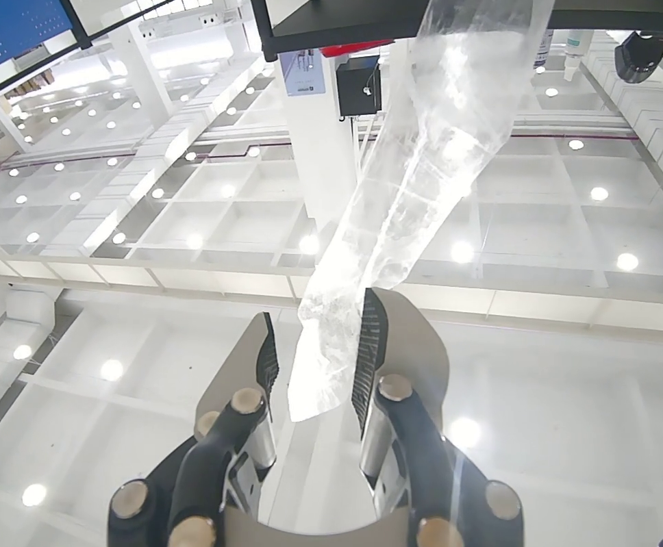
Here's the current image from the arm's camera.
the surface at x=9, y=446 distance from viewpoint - 3.42 metres
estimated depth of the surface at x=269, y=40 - 0.61 metres
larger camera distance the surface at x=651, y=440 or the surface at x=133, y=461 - The surface at x=133, y=461
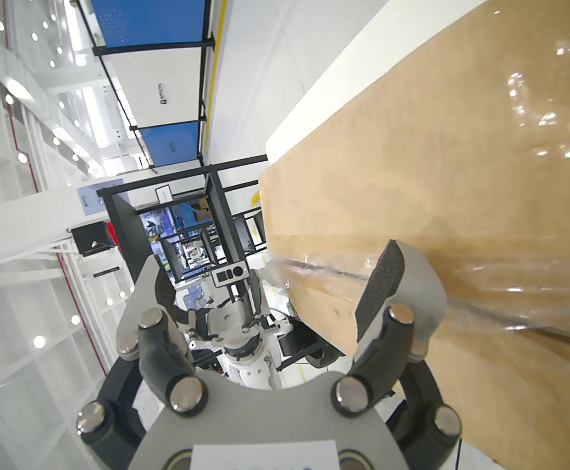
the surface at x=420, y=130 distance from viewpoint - 0.10 metres
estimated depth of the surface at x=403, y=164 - 0.11 metres
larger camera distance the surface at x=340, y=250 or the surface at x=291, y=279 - The surface at x=291, y=279
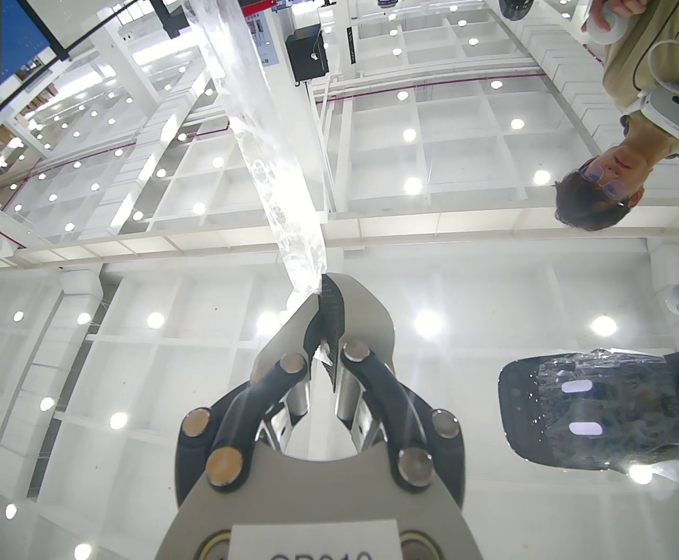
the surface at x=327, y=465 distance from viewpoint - 0.06 metres
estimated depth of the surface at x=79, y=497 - 3.42 metres
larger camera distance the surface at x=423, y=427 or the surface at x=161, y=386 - The surface at x=161, y=386
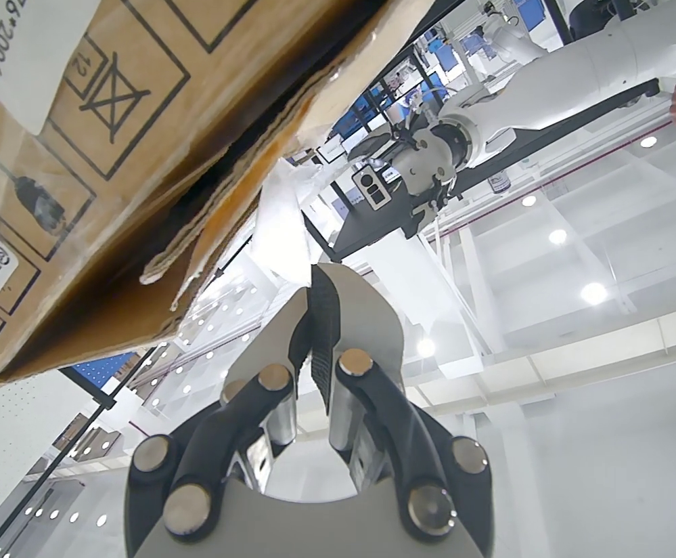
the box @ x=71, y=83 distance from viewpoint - 0.06 metres
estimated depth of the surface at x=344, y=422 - 0.08 metres
